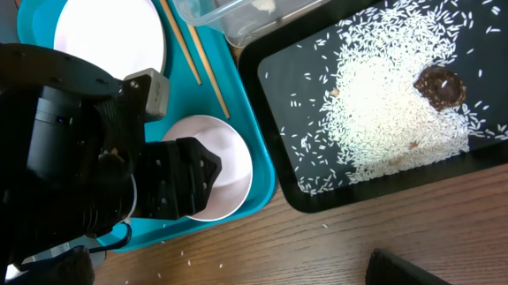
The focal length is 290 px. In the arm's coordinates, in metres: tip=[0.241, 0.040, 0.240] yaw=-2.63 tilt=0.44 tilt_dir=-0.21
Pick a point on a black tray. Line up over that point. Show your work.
Black tray: pixel (276, 105)
Going straight down, the gripper lands at: (302, 160)
Error right in the image: about -0.031 m
Error up in the image: about 0.061 m
Image right, in the arm's axes = (cos(yaw), sin(yaw)) = (cos(-2.63), sin(-2.63)) = (-0.872, -0.490)
Image up, in the arm's axes = (-sin(yaw), cos(yaw)) = (0.490, -0.872)
Move = error right * image right + error up * image up = -0.031 * (-0.872, -0.490) + 0.061 * (0.490, -0.872) = (0.057, -0.038) m
Target = tip + move = (0.241, 0.040) + (0.057, -0.038) = (0.298, 0.002) m
Length of the move = sqrt(0.057^2 + (-0.038)^2) = 0.069 m
Lined up before moving (within 0.02 m)? 0.069 >= 0.02, so no
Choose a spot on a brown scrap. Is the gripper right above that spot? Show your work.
Brown scrap: pixel (440, 84)
Going straight down, the gripper lands at: (302, 160)
Error right in the image: about 0.124 m
Error up in the image: about 0.080 m
Image right, in the arm's axes = (cos(yaw), sin(yaw)) = (cos(-2.63), sin(-2.63)) = (-0.872, -0.490)
Image up, in the arm's axes = (-sin(yaw), cos(yaw)) = (0.490, -0.872)
Move = error right * image right + error up * image up = 0.124 * (-0.872, -0.490) + 0.080 * (0.490, -0.872) = (-0.069, -0.131) m
Target = tip + move = (0.241, 0.040) + (-0.069, -0.131) = (0.172, -0.091) m
Length of the move = sqrt((-0.069)^2 + (-0.131)^2) = 0.148 m
Lined up (within 0.02 m)? 0.148 >= 0.02, so no
